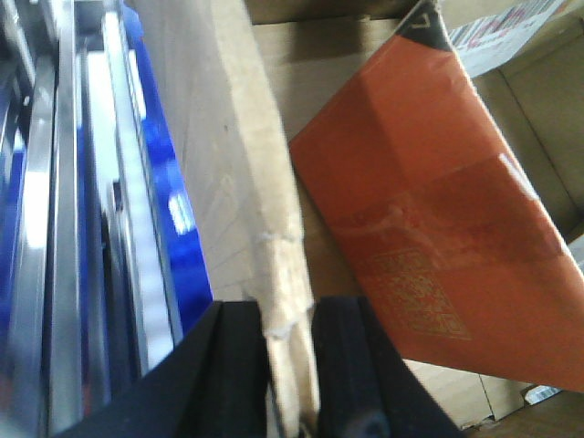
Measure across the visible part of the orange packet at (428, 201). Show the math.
True size ~ 15.1 cm
Endpoints: (357, 73), (527, 381)
Size in pixels = sqrt((527 - 357)**2 + (381 - 73)**2) = 352 px
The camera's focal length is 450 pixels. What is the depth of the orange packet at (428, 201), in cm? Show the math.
Depth = focal length * true size / size in pixels = 450 * 15.1 / 352 = 19.3 cm
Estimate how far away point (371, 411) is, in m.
0.07
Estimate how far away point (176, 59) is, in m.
0.14
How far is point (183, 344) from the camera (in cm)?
8.6
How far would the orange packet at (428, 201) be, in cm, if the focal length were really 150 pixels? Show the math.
Depth = focal length * true size / size in pixels = 150 * 15.1 / 352 = 6.4 cm
